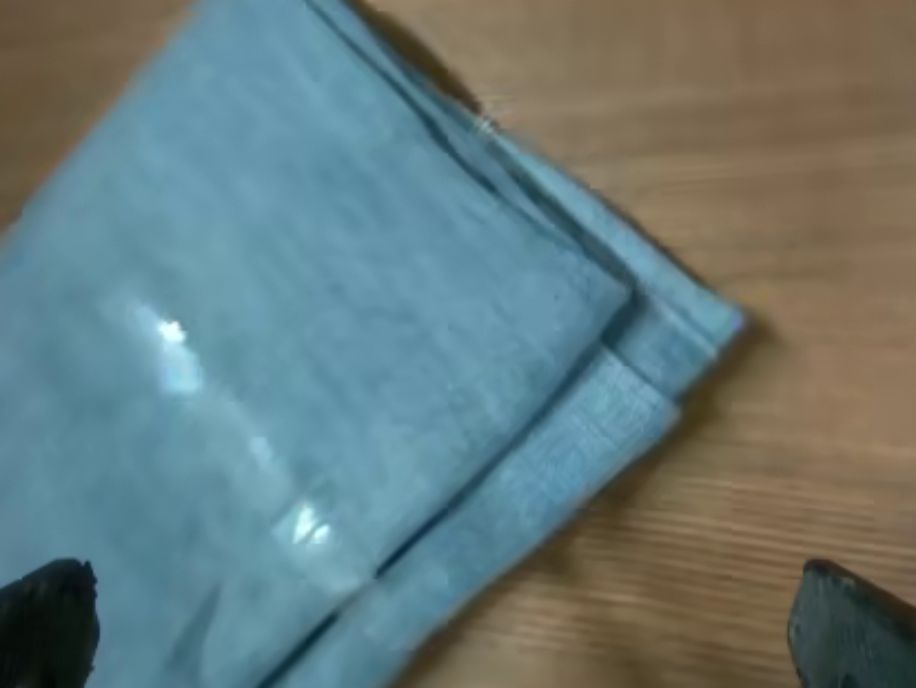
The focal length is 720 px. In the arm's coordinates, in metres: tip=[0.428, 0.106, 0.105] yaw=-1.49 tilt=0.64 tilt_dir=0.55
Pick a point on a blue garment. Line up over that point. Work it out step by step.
Blue garment: pixel (227, 407)
Where the gripper would land: (553, 518)
Offset right in the image ≈ -0.086 m
Offset up in the image ≈ 0.025 m
Image right, in the arm's axes = (cos(yaw), sin(yaw)) = (cos(-1.49), sin(-1.49)) = (0.081, -0.997)
Image up, in the arm's axes = (-sin(yaw), cos(yaw)) = (0.997, 0.081)
Move = offset right × image right + offset up × image up = -0.086 × (0.081, -0.997) + 0.025 × (0.997, 0.081) = (0.018, 0.088) m
Target = tip + move = (0.428, 0.106) + (0.018, 0.088) = (0.446, 0.194) m
Length of the move = √(0.018² + 0.088²) = 0.090 m
Lined up before moving (within 0.02 m)? 0.090 ≥ 0.02, so no
